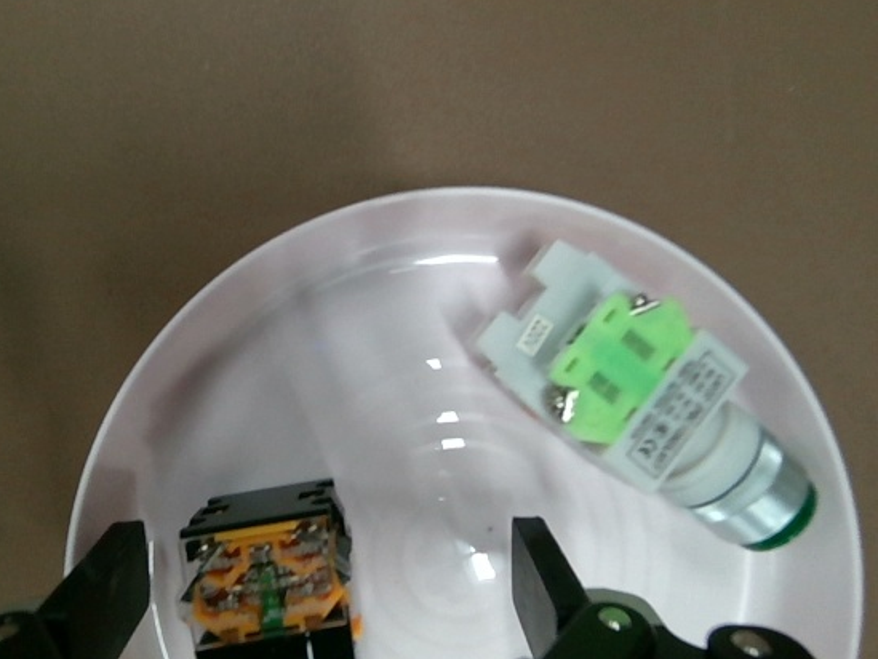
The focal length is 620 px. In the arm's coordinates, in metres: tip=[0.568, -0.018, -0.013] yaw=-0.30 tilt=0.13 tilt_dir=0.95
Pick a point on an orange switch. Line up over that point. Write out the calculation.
Orange switch: pixel (272, 576)
Going straight down, the gripper lands at: (329, 530)
Gap right in the image ~ -0.012 m
Gap up in the image ~ 0.002 m
Image right, in the arm's axes = (cos(yaw), sin(yaw)) = (cos(-0.30), sin(-0.30)) = (0.955, -0.296)
Image up, in the arm's axes = (-sin(yaw), cos(yaw)) = (0.296, 0.955)
Move = gap right * image right + gap up * image up = -0.012 * (0.955, -0.296) + 0.002 * (0.296, 0.955) = (-0.011, 0.005) m
New position = tip + move = (0.568, -0.018) + (-0.011, 0.005) = (0.557, -0.013) m
Length of the move = sqrt((-0.011)**2 + 0.005**2) = 0.012 m
Lined up before moving (within 0.02 m)? 0.012 < 0.02, so yes
